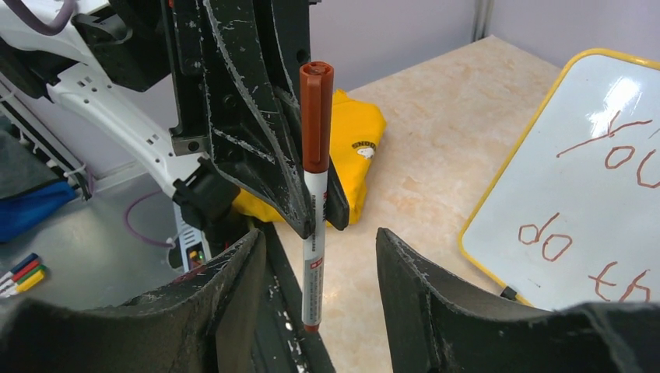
depth of the marker seen at x=315, y=155 Answer: around 13.0 cm
depth of the spot at x=515, y=42 Answer: around 82.6 cm
depth of the spot at x=328, y=27 Answer: around 74.4 cm
depth of the spot at x=567, y=78 Answer: around 36.3 cm
depth of the spot at x=70, y=286 Answer: around 55.5 cm
